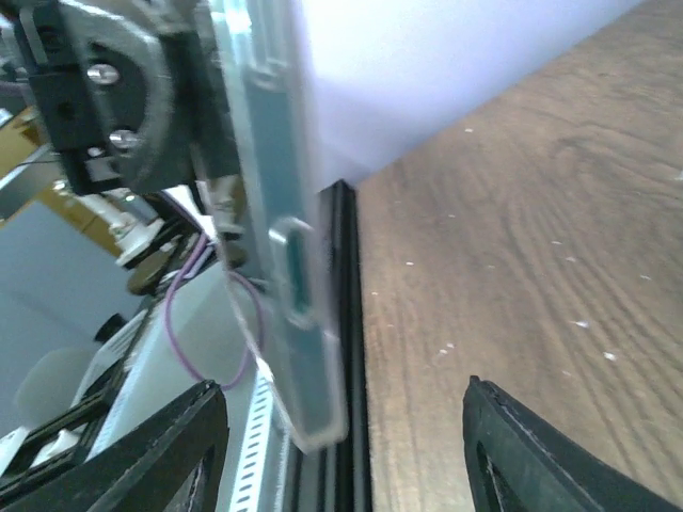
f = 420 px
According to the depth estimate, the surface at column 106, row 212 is 4.6 ft from the camera.
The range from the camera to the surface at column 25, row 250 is 10.8 ft.
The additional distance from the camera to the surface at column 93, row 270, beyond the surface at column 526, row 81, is 9.8 ft.
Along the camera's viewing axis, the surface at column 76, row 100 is 0.5 ft out.
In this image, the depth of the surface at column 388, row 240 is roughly 1.8 ft.
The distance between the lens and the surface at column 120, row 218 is 4.6 ft.
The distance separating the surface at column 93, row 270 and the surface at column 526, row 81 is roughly 12.7 ft.
